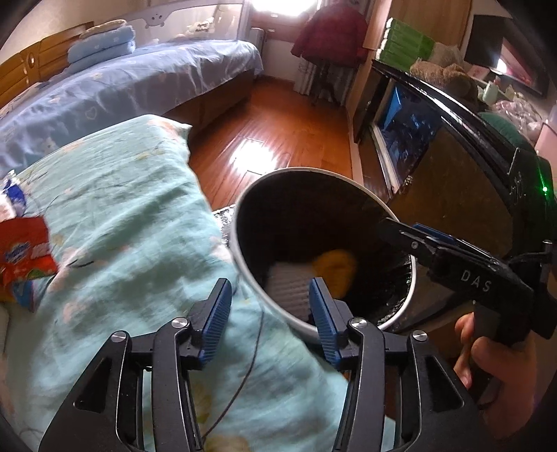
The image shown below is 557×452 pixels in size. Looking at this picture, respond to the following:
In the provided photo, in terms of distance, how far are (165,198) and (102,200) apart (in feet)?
0.228

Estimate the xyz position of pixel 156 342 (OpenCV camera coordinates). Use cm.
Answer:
(-4.2, 4.3, 6.5)

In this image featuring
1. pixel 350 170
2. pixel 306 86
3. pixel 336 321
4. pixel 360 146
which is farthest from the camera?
pixel 306 86

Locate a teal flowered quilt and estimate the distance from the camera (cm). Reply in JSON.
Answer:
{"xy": [122, 226], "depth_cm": 14.1}

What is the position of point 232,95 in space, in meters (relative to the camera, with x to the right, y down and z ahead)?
(-0.227, -0.854, 1.178)

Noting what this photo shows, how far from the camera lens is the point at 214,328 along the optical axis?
3.40 inches

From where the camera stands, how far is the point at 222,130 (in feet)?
3.798

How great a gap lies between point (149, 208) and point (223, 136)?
3.632 feet

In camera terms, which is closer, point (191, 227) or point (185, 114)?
point (191, 227)

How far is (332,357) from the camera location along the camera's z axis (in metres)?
0.070

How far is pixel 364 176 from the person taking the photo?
33.51 inches

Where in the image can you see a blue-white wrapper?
(14, 198)

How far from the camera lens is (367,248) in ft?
0.891

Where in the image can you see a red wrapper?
(24,254)

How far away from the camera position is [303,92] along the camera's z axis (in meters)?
1.905

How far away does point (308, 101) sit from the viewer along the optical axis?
179.9 centimetres

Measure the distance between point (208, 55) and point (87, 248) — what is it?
1058mm

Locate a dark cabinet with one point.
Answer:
(453, 167)

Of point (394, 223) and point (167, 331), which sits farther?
point (394, 223)

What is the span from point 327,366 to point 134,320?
135 mm

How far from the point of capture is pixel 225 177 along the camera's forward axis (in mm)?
915

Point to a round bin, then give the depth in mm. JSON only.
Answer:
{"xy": [240, 264], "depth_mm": 158}
